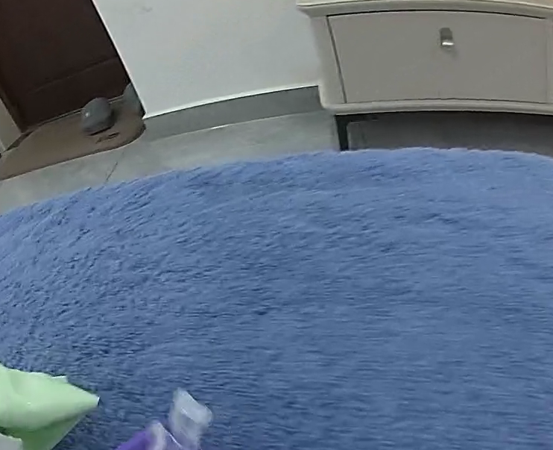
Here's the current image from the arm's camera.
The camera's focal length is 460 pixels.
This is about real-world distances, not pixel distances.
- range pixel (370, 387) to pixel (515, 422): 5 centimetres
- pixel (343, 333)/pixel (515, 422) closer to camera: pixel (515, 422)
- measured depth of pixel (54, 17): 180 centimetres
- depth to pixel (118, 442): 13 centimetres
